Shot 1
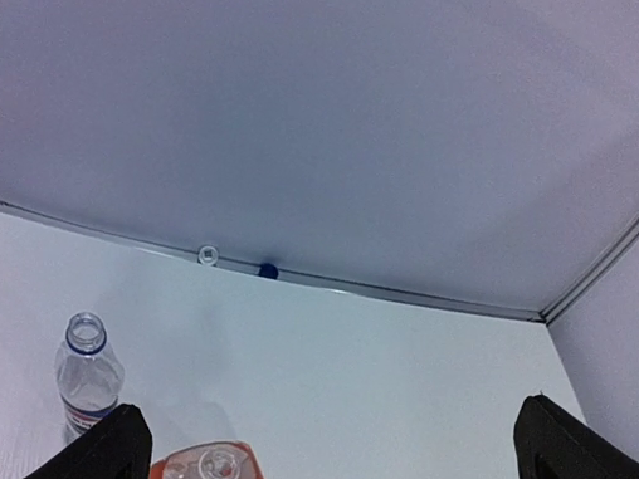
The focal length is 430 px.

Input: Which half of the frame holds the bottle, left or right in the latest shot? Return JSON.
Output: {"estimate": "left"}
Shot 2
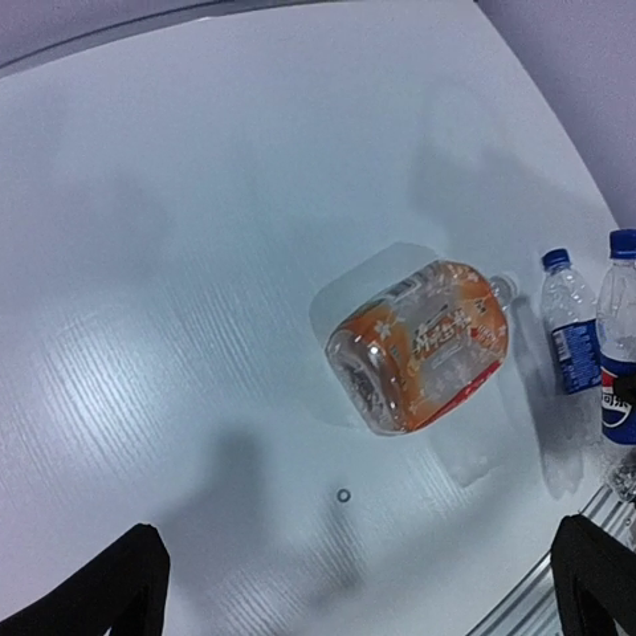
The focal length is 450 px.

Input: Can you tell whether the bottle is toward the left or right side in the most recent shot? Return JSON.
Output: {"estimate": "right"}
